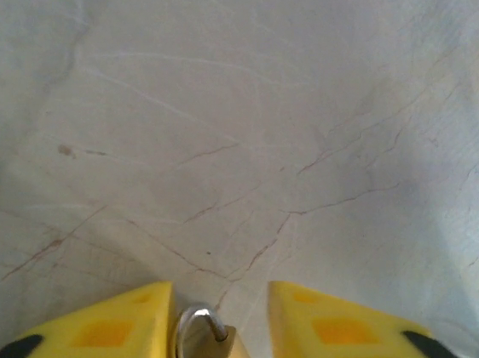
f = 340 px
How much should the hand move in the plane at right angles to the fingers to point right at the padlock located at (205,350) in millimeters? Roughly is fine.
Answer: Left by 4 mm, then down by 20 mm
What's the range from the camera to the padlock located at (205,350)?
(1) 49 mm (2) 24 mm (3) 100 mm (4) 204 mm
Answer: 3
